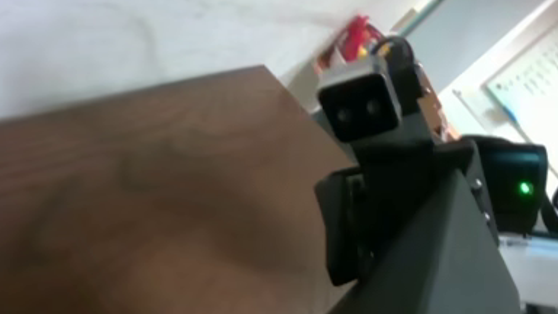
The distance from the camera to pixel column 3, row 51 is 39 cm.
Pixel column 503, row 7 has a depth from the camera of 286 cm.
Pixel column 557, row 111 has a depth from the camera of 322 cm.
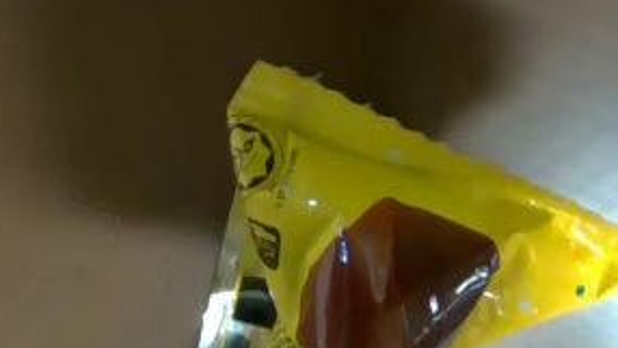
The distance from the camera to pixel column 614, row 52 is 10 cm.
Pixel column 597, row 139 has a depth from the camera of 11 cm.
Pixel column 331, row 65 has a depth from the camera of 11 cm.
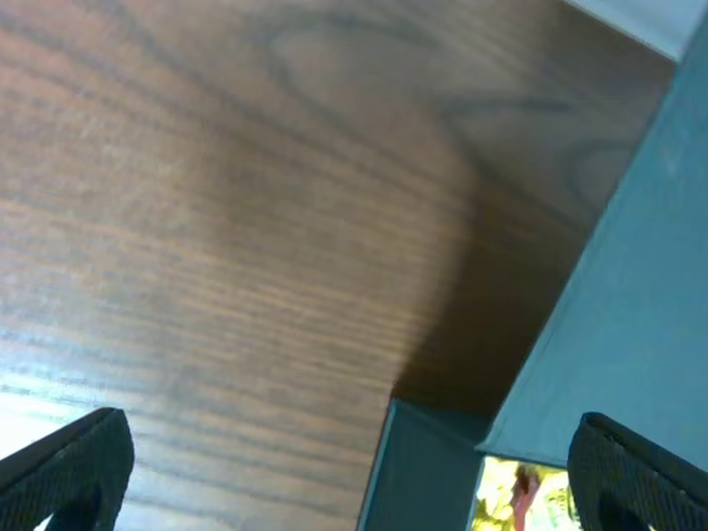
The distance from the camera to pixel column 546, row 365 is 18 cm.
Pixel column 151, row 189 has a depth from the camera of 22 cm.
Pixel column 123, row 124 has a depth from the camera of 22 cm.
